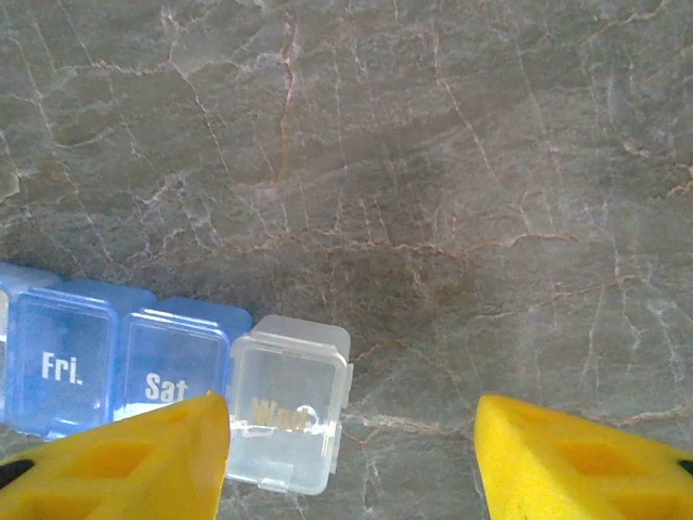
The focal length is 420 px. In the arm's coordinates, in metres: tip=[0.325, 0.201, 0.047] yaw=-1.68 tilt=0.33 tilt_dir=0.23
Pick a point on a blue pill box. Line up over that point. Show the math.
Blue pill box: pixel (177, 341)
Where the gripper would land: (364, 362)
Gap right in the image ≈ -0.044 m
Gap up in the image ≈ 0.012 m
Image right, in the arm's axes = (cos(yaw), sin(yaw)) = (cos(-1.68), sin(-1.68)) = (-0.109, -0.994)
Image up, in the arm's axes = (-sin(yaw), cos(yaw)) = (0.994, -0.109)
Move = gap right × image right + gap up × image up = -0.044 × (-0.109, -0.994) + 0.012 × (0.994, -0.109) = (0.017, 0.042) m
Target = tip + move = (0.325, 0.201) + (0.017, 0.042) = (0.342, 0.243) m
Distance to move = √(0.017² + 0.042²) = 0.045 m
Lined up before the move (within 0.02 m)? 0.045 ≥ 0.02, so no
